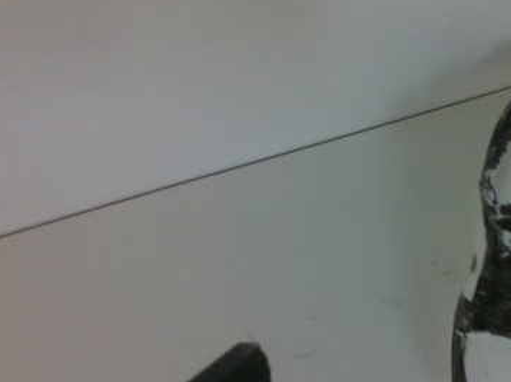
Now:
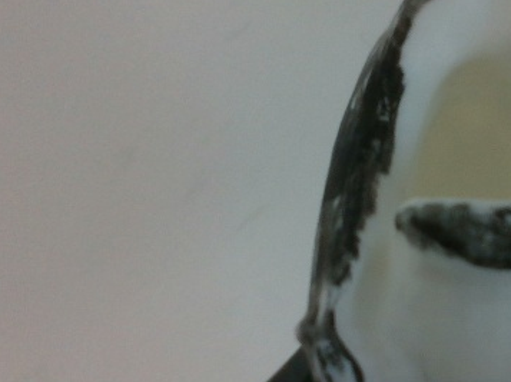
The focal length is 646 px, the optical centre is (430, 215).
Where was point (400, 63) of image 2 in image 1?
moved
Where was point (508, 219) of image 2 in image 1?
moved
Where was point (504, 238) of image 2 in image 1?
moved
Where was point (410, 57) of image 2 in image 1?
moved
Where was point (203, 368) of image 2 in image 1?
out of view
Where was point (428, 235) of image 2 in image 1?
moved
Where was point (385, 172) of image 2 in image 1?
moved
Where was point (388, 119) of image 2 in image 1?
moved
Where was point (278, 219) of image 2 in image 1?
out of view
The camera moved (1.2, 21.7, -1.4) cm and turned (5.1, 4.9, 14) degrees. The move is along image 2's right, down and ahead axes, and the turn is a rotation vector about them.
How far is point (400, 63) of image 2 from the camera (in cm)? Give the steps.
In image 1: it moved, so can't triangulate
Estimated depth ≈ 12.1 cm
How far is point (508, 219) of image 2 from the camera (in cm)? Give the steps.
In image 1: it moved, so can't triangulate
Estimated depth ≈ 8.7 cm
